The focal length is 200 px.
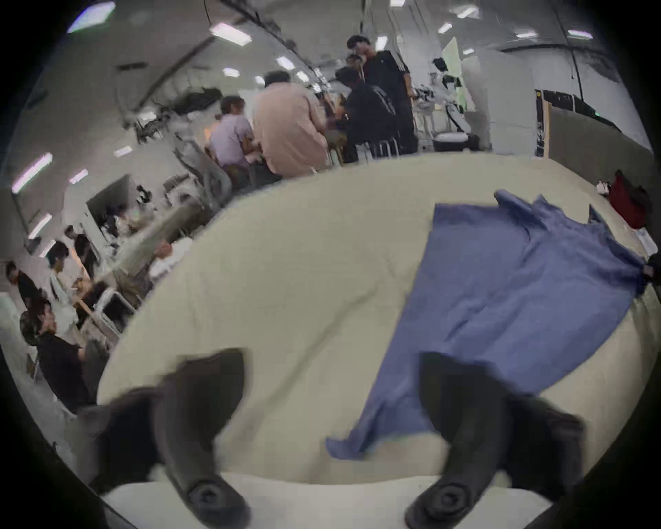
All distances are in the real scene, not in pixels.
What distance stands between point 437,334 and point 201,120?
7.980 metres

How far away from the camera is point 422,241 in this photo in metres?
0.331

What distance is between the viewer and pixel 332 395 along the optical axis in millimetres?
179

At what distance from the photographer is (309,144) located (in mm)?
1114

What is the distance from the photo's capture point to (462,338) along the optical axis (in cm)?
17.0

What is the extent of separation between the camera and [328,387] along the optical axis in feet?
0.614

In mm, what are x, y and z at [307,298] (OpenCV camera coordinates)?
(-37, 52, 301)

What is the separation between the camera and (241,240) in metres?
0.550

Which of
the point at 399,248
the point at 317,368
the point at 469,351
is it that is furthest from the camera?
the point at 399,248

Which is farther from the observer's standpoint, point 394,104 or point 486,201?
point 394,104

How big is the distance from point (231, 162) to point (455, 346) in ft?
5.803

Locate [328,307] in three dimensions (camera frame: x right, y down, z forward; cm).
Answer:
(-0.3, 6.0, 27.6)

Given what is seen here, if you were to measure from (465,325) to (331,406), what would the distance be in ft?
0.559

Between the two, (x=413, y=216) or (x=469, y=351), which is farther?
(x=413, y=216)

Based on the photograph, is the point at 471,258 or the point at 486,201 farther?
the point at 486,201

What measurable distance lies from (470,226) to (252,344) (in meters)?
0.428

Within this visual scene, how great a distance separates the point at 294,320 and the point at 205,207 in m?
2.041

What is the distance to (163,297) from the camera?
447 mm

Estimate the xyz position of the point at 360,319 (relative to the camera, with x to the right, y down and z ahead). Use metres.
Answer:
(0.038, 0.070, 0.247)

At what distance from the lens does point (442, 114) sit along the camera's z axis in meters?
2.231

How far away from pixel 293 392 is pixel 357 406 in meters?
0.074

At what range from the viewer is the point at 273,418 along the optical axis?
0.549 ft

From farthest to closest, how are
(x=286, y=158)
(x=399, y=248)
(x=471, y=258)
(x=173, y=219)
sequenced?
(x=173, y=219), (x=286, y=158), (x=399, y=248), (x=471, y=258)
